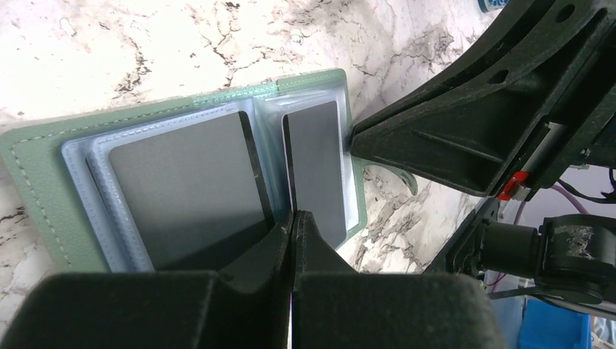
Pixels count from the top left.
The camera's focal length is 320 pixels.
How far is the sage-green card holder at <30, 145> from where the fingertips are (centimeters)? 9.8
